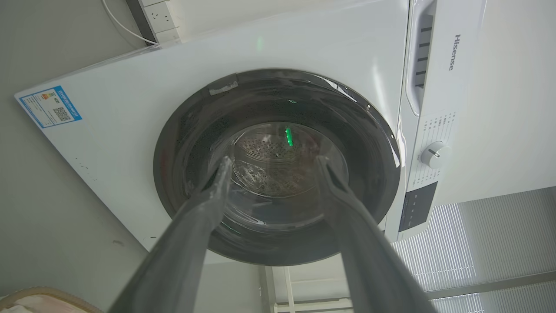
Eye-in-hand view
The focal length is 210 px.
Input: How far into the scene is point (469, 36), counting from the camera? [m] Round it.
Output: It's about 0.34 m away.
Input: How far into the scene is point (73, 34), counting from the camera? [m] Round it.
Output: It's about 0.52 m away.
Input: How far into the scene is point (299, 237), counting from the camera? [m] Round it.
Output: It's about 0.54 m away.
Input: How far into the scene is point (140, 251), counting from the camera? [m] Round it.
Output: It's about 0.64 m away.
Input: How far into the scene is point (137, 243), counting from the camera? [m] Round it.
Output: It's about 0.64 m away.
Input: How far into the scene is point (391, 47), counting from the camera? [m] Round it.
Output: It's about 0.34 m away.
